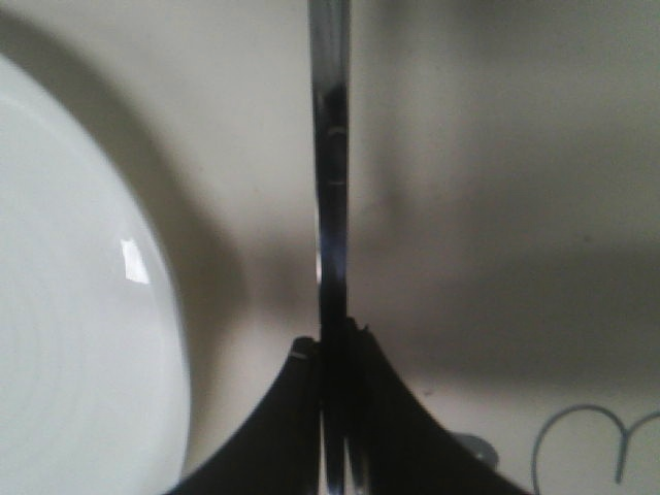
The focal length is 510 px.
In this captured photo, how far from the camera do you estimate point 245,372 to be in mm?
154

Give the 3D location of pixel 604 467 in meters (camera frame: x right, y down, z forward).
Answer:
(0.081, 0.068, 0.149)

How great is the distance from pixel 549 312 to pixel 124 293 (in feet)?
0.397

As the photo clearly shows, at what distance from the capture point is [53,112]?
0.460 feet

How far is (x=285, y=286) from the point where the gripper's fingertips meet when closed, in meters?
0.039

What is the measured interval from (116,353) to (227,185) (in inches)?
2.40

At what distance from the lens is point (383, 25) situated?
0.134 m

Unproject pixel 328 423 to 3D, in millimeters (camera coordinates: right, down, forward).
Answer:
(0, 35, 96)

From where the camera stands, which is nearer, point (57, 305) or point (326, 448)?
point (326, 448)

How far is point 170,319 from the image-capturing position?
142 mm

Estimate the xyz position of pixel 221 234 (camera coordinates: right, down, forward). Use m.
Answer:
(-0.031, 0.000, 0.147)

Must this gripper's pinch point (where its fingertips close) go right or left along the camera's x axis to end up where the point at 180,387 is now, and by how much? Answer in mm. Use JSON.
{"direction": "left", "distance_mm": 44}

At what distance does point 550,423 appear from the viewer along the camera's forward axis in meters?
0.149

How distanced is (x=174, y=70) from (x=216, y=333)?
0.076 m

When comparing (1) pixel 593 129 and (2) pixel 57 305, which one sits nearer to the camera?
(1) pixel 593 129

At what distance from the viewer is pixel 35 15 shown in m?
0.141

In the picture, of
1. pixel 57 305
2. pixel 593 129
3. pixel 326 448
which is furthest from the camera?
pixel 57 305

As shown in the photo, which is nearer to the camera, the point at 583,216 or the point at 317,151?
the point at 317,151

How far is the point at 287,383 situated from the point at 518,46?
10.2cm

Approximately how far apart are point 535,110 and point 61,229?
136 millimetres

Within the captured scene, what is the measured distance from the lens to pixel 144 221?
146 millimetres

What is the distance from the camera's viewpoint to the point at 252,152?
14.3 centimetres

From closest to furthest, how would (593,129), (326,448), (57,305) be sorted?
1. (326,448)
2. (593,129)
3. (57,305)

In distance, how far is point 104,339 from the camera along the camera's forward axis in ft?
0.502

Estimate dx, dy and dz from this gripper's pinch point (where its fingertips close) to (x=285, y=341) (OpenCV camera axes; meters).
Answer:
(-0.015, 0.000, 0.035)

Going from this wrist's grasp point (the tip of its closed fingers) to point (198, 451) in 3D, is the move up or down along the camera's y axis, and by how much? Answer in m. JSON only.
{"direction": "down", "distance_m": 0.036}
